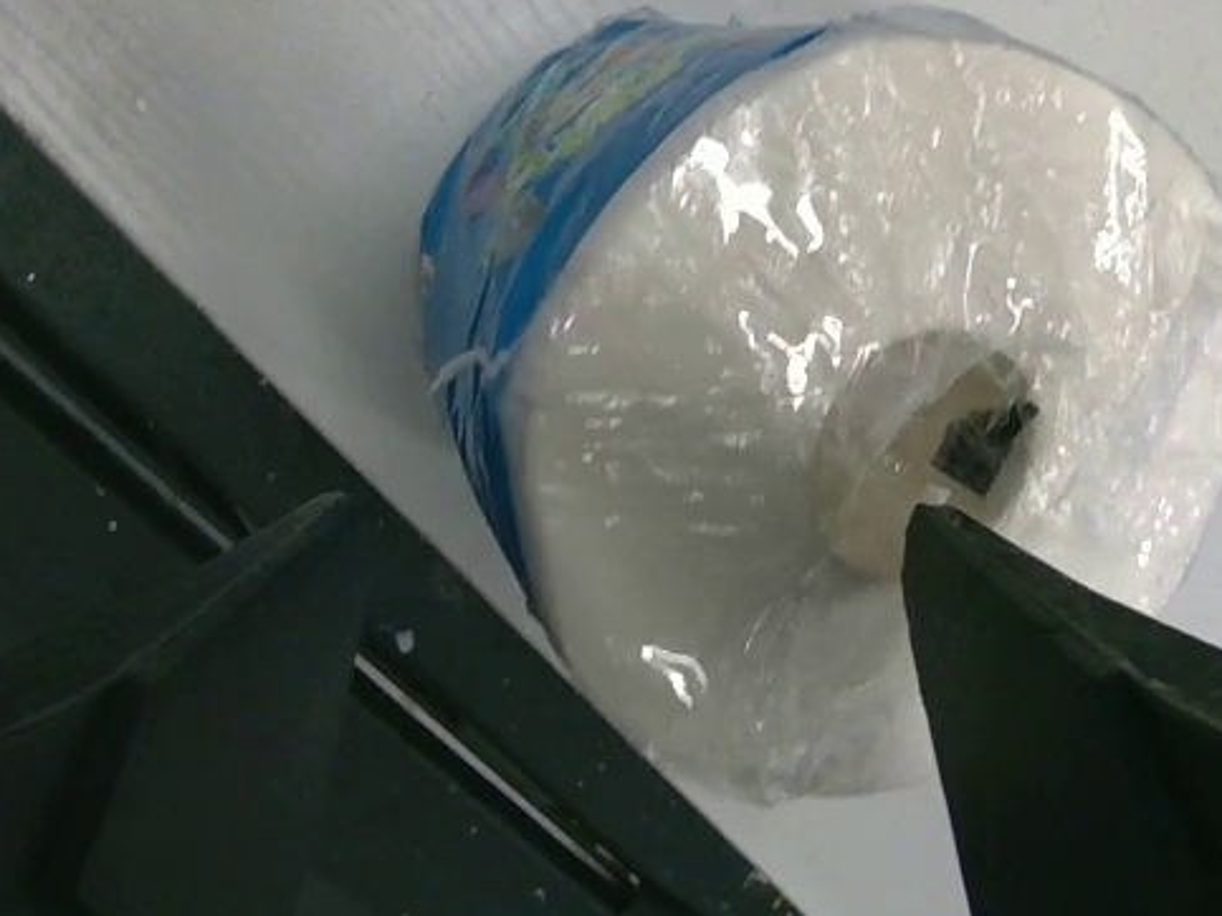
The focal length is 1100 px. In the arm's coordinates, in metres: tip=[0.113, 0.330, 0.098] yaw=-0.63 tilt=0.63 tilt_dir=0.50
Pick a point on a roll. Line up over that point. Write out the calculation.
Roll: at (838, 269)
Spot straight below the gripper: (632, 527)
Error right in the picture ≈ 0.022 m
Error up in the picture ≈ 0.036 m
Picture right, in the arm's axes = (cos(yaw), sin(yaw)) = (cos(-0.63), sin(-0.63)) = (0.808, -0.589)
Picture up, in the arm's axes = (-sin(yaw), cos(yaw)) = (0.589, 0.808)
Move = error right × picture right + error up × picture up = 0.022 × (0.808, -0.589) + 0.036 × (0.589, 0.808) = (0.039, 0.016) m
Target = tip + move = (0.113, 0.330) + (0.039, 0.016) = (0.152, 0.346) m
Length of the move = √(0.039² + 0.016²) = 0.042 m
Lined up to begin with (within 0.02 m)? 0.042 ≥ 0.02, so no
